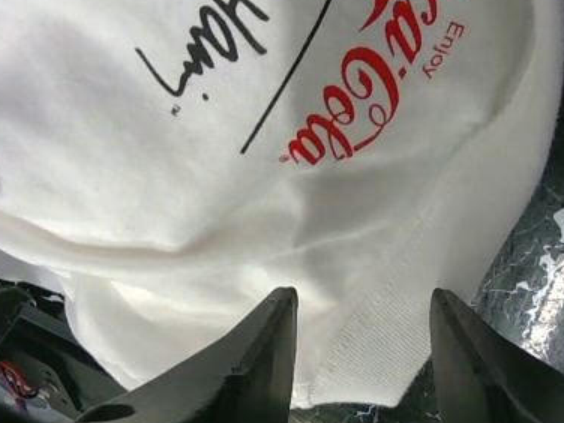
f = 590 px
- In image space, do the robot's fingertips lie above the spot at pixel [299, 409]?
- Yes.
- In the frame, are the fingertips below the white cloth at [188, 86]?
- Yes.
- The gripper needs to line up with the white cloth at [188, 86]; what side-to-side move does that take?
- Roughly 3.3 cm to the left for the white cloth at [188, 86].
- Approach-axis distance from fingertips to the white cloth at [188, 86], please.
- Approx. 1.3 cm.
